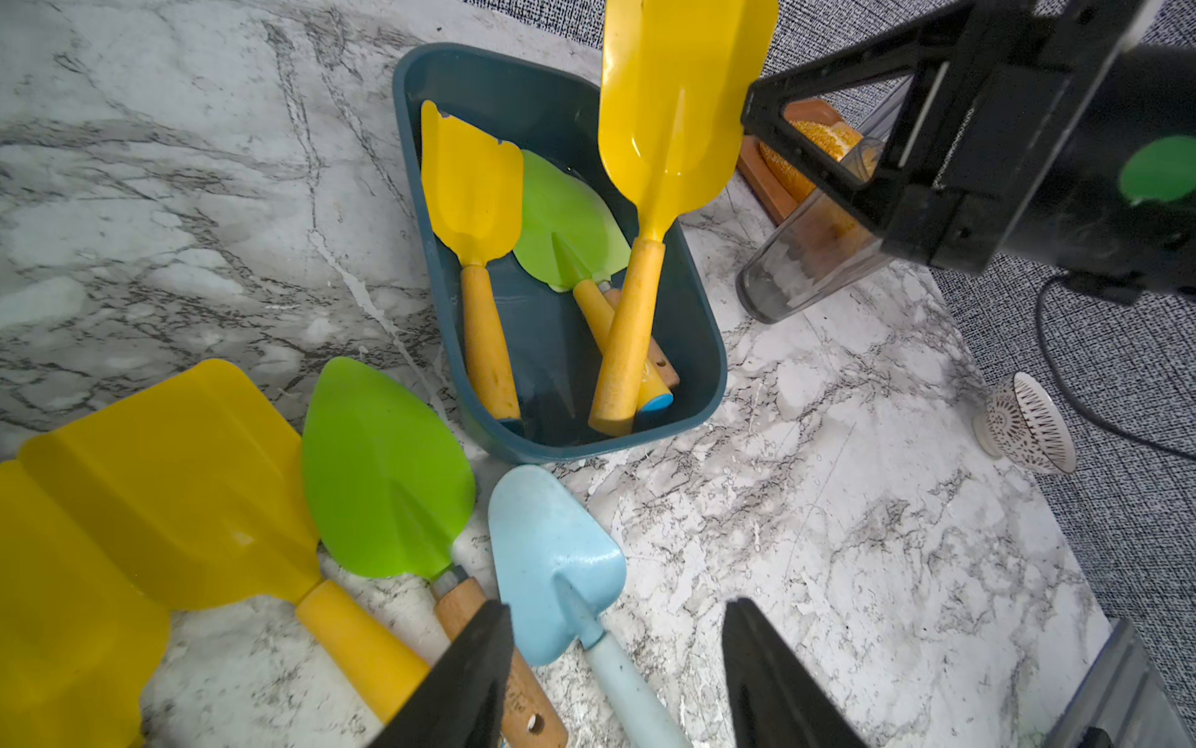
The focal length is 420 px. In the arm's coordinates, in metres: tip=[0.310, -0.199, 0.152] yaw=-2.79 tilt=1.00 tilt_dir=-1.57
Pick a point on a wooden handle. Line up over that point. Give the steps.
Wooden handle: pixel (521, 710)
Going straight down, the gripper lands at: (479, 605)
Gap right in the picture ≈ 0.015 m
Gap up in the picture ≈ -0.037 m
Picture right, in the arm's axes = (cos(yaw), sin(yaw)) = (cos(-2.79), sin(-2.79)) = (-0.939, -0.344)
Picture up, in the arm's axes = (-sin(yaw), cos(yaw)) = (0.344, -0.939)
Move = gap right × picture right + gap up × picture up = 0.015 × (-0.939, -0.344) + (-0.037) × (0.344, -0.939) = (-0.027, 0.030) m
New position = tip + move = (0.310, -0.199) + (-0.027, 0.030) = (0.283, -0.169) m
Distance to move = √((-0.027)² + 0.030²) = 0.040 m
Lined up to begin with (within 0.02 m)? 0.040 ≥ 0.02, so no
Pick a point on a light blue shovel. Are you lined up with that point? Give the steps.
Light blue shovel: pixel (558, 562)
Going straight down, the gripper lands at: (479, 605)
Gap right in the picture ≈ 0.037 m
Gap up in the picture ≈ 0.019 m
Picture right, in the arm's axes = (cos(yaw), sin(yaw)) = (cos(-2.79), sin(-2.79)) = (-0.939, -0.344)
Picture up, in the arm's axes = (-sin(yaw), cos(yaw)) = (0.344, -0.939)
Move = gap right × picture right + gap up × picture up = 0.037 × (-0.939, -0.344) + 0.019 × (0.344, -0.939) = (-0.028, -0.031) m
New position = tip + move = (0.310, -0.199) + (-0.028, -0.031) = (0.282, -0.230) m
Distance to move = √((-0.028)² + (-0.031)²) = 0.042 m
Lined up (within 0.02 m)? 0.042 ≥ 0.02, so no
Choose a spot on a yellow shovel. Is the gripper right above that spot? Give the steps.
Yellow shovel: pixel (683, 50)
Going straight down, the gripper lands at: (479, 605)
Gap right in the picture ≈ 0.034 m
Gap up in the picture ≈ 0.219 m
Picture right, in the arm's axes = (cos(yaw), sin(yaw)) = (cos(-2.79), sin(-2.79)) = (-0.939, -0.344)
Picture up, in the arm's axes = (-sin(yaw), cos(yaw)) = (0.344, -0.939)
Move = gap right × picture right + gap up × picture up = 0.034 × (-0.939, -0.344) + 0.219 × (0.344, -0.939) = (0.043, -0.217) m
New position = tip + move = (0.310, -0.199) + (0.043, -0.217) = (0.353, -0.416) m
Distance to move = √(0.043² + (-0.217)²) = 0.221 m
Lined up (within 0.02 m)? 0.221 ≥ 0.02, so no
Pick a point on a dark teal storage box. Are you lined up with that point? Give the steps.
Dark teal storage box: pixel (533, 105)
Going straight down, the gripper lands at: (479, 605)
Gap right in the picture ≈ -0.010 m, after correcting for the viewing angle (in raw pixels, the point is right of the landing spot)
Gap up in the picture ≈ 0.288 m
Picture right, in the arm's axes = (cos(yaw), sin(yaw)) = (cos(-2.79), sin(-2.79)) = (-0.939, -0.344)
Picture up, in the arm's axes = (-sin(yaw), cos(yaw)) = (0.344, -0.939)
Move = gap right × picture right + gap up × picture up = -0.010 × (-0.939, -0.344) + 0.288 × (0.344, -0.939) = (0.108, -0.267) m
New position = tip + move = (0.310, -0.199) + (0.108, -0.267) = (0.418, -0.466) m
Distance to move = √(0.108² + (-0.267)²) = 0.288 m
Lined up (within 0.02 m)? 0.288 ≥ 0.02, so no
